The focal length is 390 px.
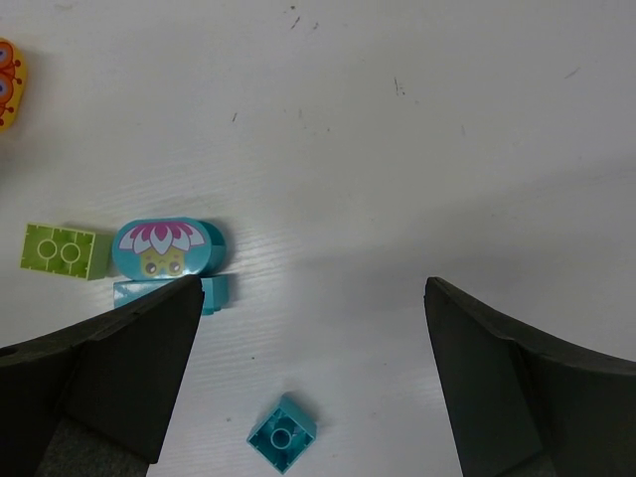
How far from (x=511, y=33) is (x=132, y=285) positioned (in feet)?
1.005

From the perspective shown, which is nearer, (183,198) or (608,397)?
(608,397)

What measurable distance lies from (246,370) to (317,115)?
18.3cm

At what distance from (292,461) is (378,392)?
7.0 cm

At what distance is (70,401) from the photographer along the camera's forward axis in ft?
0.246

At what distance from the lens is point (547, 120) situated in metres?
0.269

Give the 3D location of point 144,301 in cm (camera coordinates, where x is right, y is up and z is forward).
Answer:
(-5.3, -1.9, 11.3)

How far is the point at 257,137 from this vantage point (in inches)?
10.74

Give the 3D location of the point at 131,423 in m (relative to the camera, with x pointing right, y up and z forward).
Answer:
(-0.050, -0.048, 0.098)

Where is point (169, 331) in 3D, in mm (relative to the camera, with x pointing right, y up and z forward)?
(-49, -30, 120)

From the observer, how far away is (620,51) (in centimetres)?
27.0

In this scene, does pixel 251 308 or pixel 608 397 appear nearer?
pixel 608 397

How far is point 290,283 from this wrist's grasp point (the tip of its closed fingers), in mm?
122

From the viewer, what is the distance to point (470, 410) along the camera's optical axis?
4.00 inches

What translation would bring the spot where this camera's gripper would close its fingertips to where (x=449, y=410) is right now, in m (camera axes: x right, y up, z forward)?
(0.044, -0.035, -0.029)

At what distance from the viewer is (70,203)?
0.899 feet

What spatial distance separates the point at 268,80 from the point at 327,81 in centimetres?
4.1

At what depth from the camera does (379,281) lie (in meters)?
0.267

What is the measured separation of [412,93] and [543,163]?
102 millimetres

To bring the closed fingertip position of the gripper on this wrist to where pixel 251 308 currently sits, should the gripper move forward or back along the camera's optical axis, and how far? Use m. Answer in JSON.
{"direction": "forward", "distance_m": 0.119}

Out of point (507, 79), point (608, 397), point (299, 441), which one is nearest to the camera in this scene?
point (608, 397)

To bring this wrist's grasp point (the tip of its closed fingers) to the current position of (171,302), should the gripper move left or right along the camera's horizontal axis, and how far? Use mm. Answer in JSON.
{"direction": "left", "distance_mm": 43}

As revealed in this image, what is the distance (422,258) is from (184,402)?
192mm

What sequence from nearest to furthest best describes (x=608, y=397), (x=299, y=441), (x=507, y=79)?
(x=608, y=397) → (x=299, y=441) → (x=507, y=79)

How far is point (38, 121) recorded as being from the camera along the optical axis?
0.277 meters

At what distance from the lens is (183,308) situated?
13.2cm
